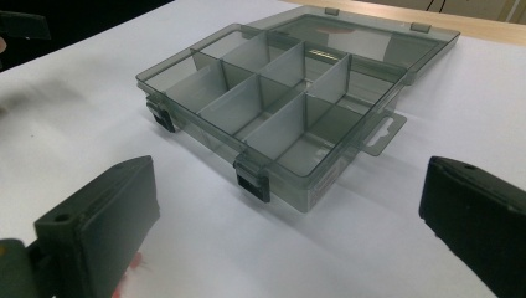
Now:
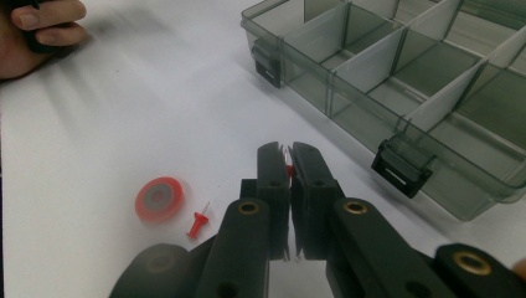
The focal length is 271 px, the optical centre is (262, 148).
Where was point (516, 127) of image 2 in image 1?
[340, 136]
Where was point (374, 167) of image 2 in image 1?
[239, 183]
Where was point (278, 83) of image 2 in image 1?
[172, 129]
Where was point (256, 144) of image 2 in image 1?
hidden
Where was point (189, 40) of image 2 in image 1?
[102, 102]
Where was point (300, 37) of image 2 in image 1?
[182, 90]
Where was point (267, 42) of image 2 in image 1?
[155, 97]
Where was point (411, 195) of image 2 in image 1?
[265, 200]
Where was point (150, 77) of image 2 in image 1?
[63, 138]
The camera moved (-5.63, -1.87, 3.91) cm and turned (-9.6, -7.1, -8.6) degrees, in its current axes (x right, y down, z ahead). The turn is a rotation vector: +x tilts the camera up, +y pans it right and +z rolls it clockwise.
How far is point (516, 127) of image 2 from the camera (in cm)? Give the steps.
In image 1: (340, 136)
Lens distortion: small
With the camera's turn undone = (340, 136) rotated by (9.6, 7.1, 8.6) degrees = (384, 104)
Shift in x = 384 - 516 = -132 px
Pixels from centre = 384 - 262 = 122 px
Depth = (focal length * move right - pixels from centre * move ahead) / shift = (271 * (-5.63) - 122 * 3.91) / (-132) = (-1525.73 - 477.02) / (-132) = -2002.75 / (-132) = 15.2 cm
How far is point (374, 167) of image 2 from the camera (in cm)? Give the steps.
In image 1: (239, 183)
Lens distortion: small
With the camera's turn undone = (239, 183) rotated by (9.6, 7.1, 8.6) degrees = (271, 136)
Shift in x = 271 - 374 = -103 px
Pixels from centre = 271 - 262 = 9 px
Depth = (focal length * move right - pixels from centre * move ahead) / shift = (271 * (-5.63) - 9 * 3.91) / (-103) = (-1525.73 - 35.19) / (-103) = -1560.92 / (-103) = 15.2 cm
